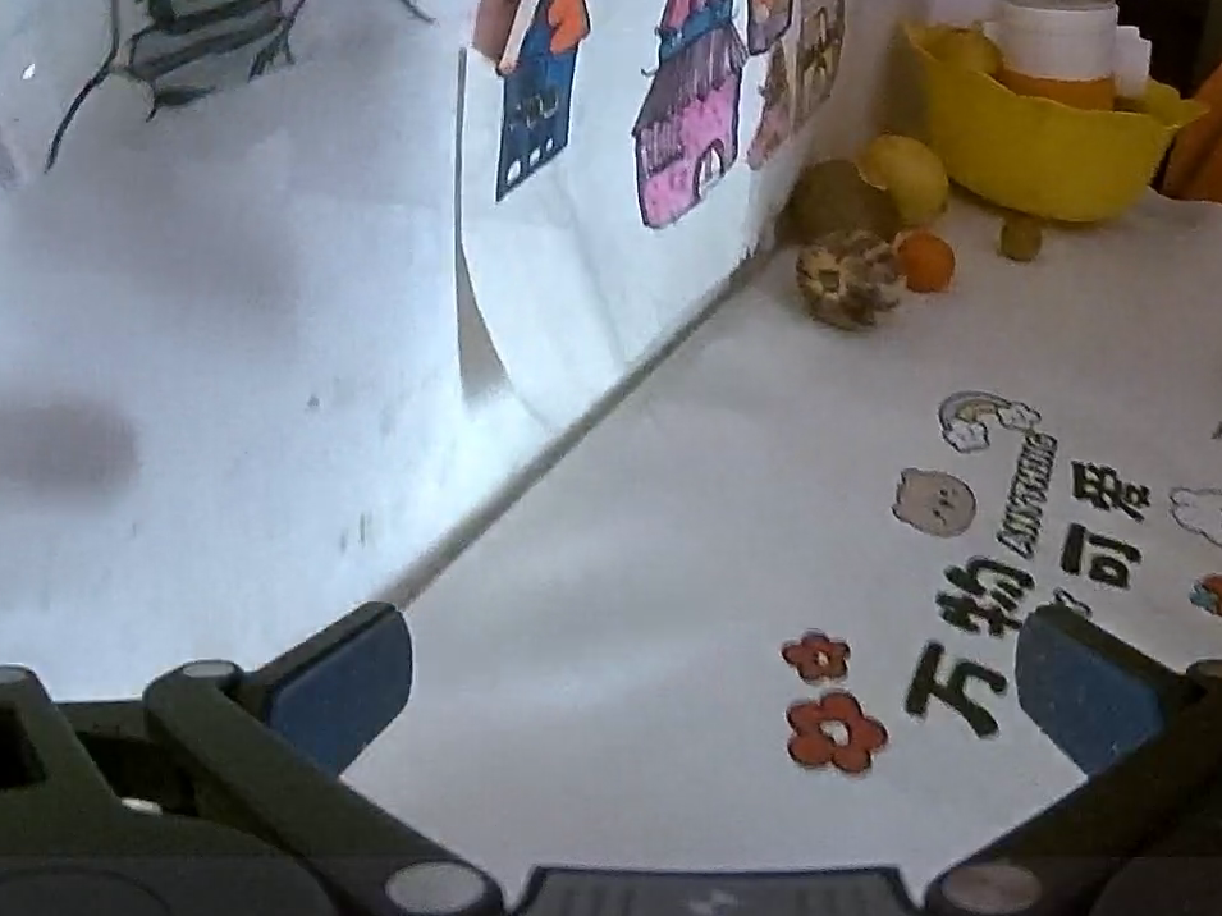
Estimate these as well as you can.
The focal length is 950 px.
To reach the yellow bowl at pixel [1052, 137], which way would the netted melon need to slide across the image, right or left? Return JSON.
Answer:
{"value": "right"}
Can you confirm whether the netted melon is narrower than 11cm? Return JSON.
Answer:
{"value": true}
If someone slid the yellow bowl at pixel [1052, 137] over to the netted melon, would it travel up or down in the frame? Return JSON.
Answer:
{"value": "down"}
